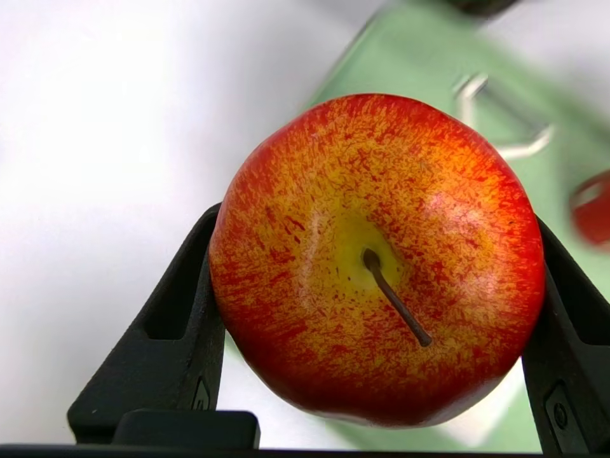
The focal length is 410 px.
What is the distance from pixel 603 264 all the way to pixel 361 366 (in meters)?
0.271

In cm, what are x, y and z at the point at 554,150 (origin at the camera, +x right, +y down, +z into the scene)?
(17.5, -5.5, 27.9)

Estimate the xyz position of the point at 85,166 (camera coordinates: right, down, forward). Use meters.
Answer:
(-0.157, -0.045, 0.305)

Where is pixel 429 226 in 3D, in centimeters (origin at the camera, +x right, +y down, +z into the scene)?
(2.2, 0.0, 7.3)

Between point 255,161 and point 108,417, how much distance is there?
5.1cm

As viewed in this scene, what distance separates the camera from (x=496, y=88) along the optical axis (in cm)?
28.6

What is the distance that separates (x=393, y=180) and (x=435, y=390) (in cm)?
3.9

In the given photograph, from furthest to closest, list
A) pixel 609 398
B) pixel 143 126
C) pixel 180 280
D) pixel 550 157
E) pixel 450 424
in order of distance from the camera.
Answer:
pixel 143 126 > pixel 550 157 > pixel 450 424 > pixel 180 280 > pixel 609 398

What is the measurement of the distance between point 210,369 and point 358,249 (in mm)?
40

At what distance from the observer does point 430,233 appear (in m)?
0.073

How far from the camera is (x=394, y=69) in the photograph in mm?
295

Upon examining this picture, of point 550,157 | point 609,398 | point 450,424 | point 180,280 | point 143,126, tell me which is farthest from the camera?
point 143,126

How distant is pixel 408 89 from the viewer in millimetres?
292

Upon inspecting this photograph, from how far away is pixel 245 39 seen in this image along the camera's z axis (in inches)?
12.19

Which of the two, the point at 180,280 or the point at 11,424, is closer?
the point at 180,280

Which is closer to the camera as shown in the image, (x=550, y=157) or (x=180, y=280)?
(x=180, y=280)

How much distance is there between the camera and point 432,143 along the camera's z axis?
0.254 ft

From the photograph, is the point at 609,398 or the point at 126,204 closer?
the point at 609,398

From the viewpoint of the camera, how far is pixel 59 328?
29.0 cm

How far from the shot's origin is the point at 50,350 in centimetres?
28.8

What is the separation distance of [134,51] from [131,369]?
0.306 m

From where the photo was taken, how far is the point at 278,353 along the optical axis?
7.8cm

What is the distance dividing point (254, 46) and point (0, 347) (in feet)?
0.904
